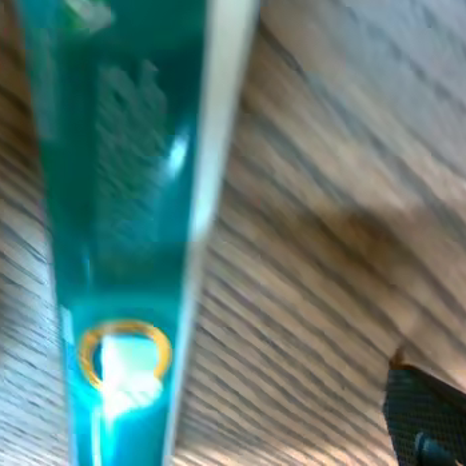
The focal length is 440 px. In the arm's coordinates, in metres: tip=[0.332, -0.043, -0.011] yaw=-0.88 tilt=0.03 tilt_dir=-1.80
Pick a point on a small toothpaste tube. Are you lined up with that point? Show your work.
Small toothpaste tube: pixel (138, 47)
Where the gripper would land: (171, 379)
Offset right in the image ≈ -0.005 m
Offset up in the image ≈ 0.069 m
Image right, in the arm's axes = (cos(yaw), sin(yaw)) = (cos(-0.88), sin(-0.88)) = (0.637, -0.771)
Image up, in the arm's axes = (-sin(yaw), cos(yaw)) = (0.771, 0.637)
Move = offset right · image right + offset up · image up = -0.005 · (0.637, -0.771) + 0.069 · (0.771, 0.637) = (0.050, 0.048) m
New position = tip + move = (0.332, -0.043) + (0.050, 0.048) = (0.382, 0.005) m
Distance to move = √(0.050² + 0.048²) = 0.069 m
Lined up (within 0.02 m)? 0.069 ≥ 0.02, so no
